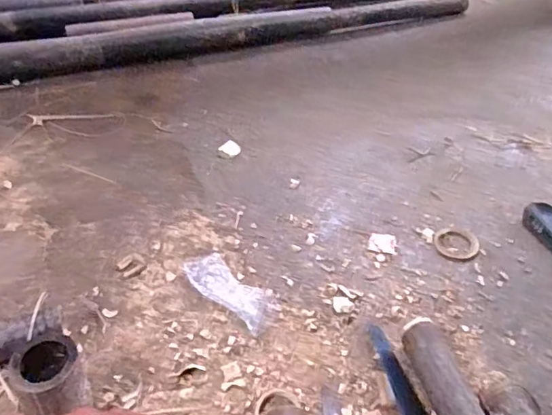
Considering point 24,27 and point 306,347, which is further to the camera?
point 24,27

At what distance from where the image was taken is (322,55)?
65.94 inches

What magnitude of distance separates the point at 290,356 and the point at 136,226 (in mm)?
435

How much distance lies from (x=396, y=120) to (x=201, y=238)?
2.283 feet

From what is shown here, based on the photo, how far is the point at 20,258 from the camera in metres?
1.026

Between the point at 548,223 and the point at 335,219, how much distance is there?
453 millimetres

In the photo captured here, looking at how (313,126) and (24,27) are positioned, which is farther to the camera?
(24,27)

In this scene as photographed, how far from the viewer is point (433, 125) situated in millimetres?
1442

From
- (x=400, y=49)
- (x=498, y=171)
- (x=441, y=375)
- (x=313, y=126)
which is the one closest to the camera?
(x=441, y=375)

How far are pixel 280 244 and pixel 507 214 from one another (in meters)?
0.539

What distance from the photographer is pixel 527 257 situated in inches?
42.87

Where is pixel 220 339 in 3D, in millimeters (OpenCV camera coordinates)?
(-101, 241, 942)

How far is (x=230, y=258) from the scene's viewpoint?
3.565ft

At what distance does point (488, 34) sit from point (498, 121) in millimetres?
421

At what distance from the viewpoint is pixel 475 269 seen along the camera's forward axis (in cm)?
106.7

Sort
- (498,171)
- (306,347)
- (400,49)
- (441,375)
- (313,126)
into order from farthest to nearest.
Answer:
1. (400,49)
2. (313,126)
3. (498,171)
4. (306,347)
5. (441,375)

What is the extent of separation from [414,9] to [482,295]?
117.9cm

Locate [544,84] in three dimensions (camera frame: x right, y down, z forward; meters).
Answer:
(0.793, -0.363, 1.541)

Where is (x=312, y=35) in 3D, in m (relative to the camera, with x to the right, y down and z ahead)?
(0.124, -0.579, 1.754)

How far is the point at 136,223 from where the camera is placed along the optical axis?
111.1 centimetres

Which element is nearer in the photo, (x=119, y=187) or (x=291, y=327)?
(x=291, y=327)

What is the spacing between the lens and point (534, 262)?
3.535 ft

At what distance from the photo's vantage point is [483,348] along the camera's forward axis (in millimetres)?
926
